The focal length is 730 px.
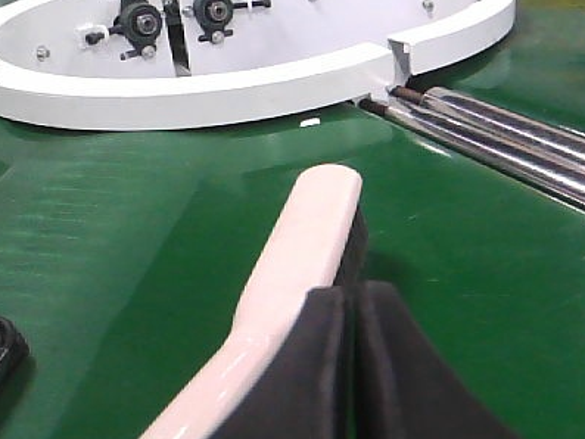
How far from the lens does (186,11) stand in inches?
41.92

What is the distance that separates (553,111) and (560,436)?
359mm

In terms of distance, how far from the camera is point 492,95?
2.096 ft

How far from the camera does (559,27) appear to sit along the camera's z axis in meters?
0.791

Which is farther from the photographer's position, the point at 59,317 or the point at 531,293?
the point at 59,317

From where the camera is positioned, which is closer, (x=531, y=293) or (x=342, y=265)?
(x=342, y=265)

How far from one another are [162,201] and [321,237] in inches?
7.76

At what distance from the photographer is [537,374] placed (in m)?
0.333

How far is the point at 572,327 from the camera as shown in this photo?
35.7 centimetres

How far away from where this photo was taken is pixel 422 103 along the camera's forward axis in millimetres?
627

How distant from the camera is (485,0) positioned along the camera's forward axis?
2.497 ft

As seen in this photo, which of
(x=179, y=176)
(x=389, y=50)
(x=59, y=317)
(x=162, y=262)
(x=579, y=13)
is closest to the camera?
(x=59, y=317)

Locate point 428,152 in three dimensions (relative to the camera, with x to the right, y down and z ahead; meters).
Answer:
(0.103, -0.050, 0.543)

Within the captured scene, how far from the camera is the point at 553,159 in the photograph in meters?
0.513

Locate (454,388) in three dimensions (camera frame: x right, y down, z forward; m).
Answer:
(0.019, 0.020, 0.086)

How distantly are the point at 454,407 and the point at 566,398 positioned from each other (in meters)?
0.263

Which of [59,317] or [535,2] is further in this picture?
[535,2]

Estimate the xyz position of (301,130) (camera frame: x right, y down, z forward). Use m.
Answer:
(0.008, -0.073, 0.599)

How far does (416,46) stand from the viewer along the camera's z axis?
2.128 feet

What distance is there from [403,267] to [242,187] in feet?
0.502

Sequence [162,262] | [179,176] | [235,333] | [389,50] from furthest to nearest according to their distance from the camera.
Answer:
[389,50]
[179,176]
[162,262]
[235,333]

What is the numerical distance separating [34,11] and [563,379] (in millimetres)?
794

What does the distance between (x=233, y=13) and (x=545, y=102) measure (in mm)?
601
